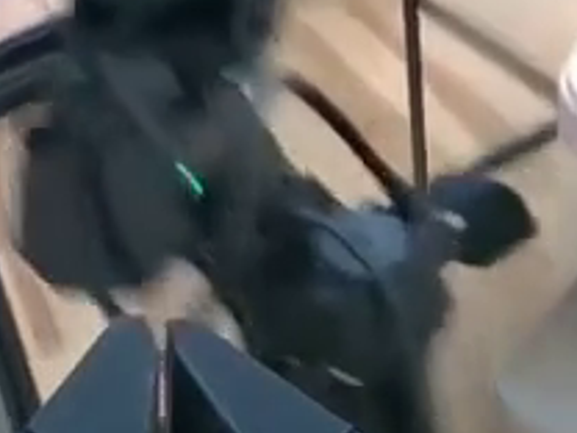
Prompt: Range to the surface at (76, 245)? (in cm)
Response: 28.4 cm.

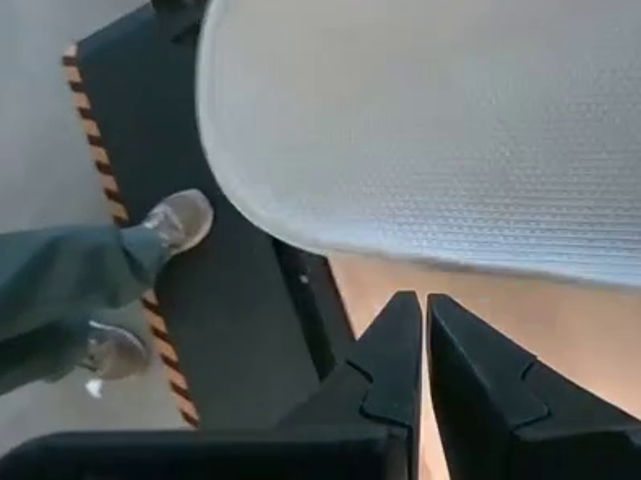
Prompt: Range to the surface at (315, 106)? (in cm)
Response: 11.1 cm.

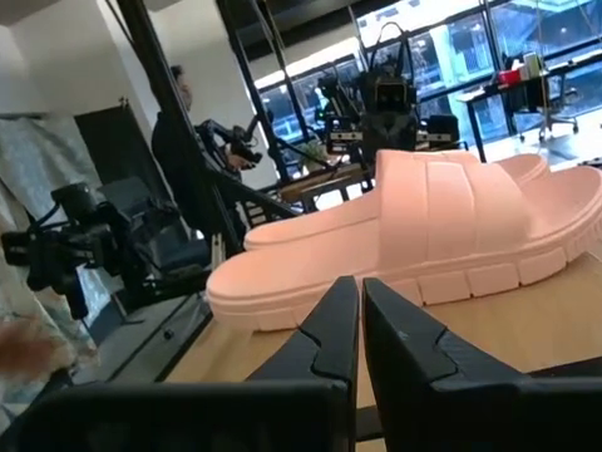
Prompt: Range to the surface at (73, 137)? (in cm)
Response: 347.4 cm.

